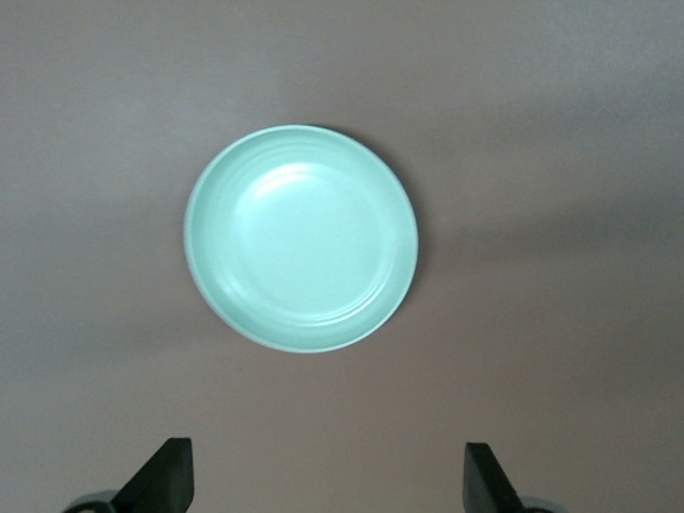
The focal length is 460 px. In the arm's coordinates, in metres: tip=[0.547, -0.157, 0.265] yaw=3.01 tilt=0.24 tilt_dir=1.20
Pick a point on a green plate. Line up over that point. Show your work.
Green plate: pixel (301, 238)
Spot straight below the gripper: (363, 264)
Offset right in the image ~ -0.056 m
Offset up in the image ~ 0.025 m
Image right, in the arm's axes = (cos(yaw), sin(yaw)) = (cos(3.01), sin(3.01)) = (-0.991, 0.131)
Image up, in the arm's axes = (-sin(yaw), cos(yaw)) = (-0.131, -0.991)
Move = offset right * image right + offset up * image up = -0.056 * (-0.991, 0.131) + 0.025 * (-0.131, -0.991) = (0.052, -0.032) m
Target = tip + move = (0.547, -0.157) + (0.052, -0.032) = (0.599, -0.189) m
Length of the move = sqrt(0.052**2 + (-0.032)**2) = 0.061 m
Lined up before moving (within 0.02 m)? 0.061 >= 0.02, so no
